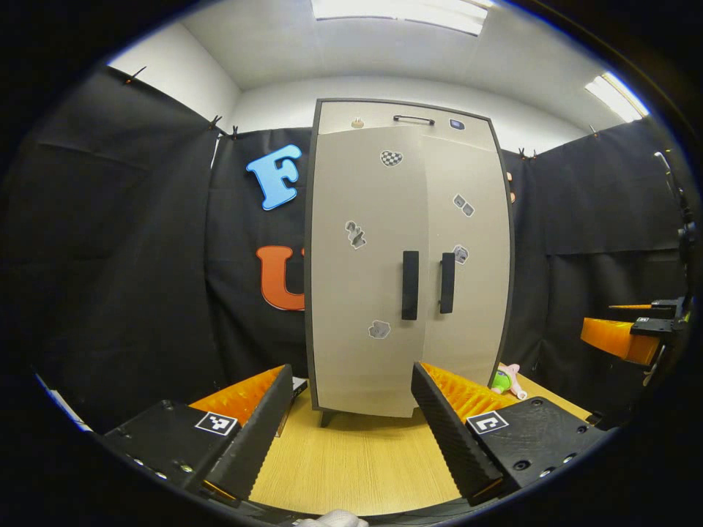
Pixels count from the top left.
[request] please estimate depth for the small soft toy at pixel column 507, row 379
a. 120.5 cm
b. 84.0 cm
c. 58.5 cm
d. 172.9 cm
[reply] c.
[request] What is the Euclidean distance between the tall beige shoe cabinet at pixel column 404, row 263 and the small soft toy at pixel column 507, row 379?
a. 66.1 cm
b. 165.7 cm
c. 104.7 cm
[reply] a.
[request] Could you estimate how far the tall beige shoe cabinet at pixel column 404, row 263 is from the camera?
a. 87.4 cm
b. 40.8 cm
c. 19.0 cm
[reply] b.
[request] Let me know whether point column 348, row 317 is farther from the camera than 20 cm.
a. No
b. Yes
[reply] b.
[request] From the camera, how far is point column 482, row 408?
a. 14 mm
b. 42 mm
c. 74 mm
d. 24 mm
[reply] c.
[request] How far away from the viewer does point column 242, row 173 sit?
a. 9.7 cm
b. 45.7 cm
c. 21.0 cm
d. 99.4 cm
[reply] d.
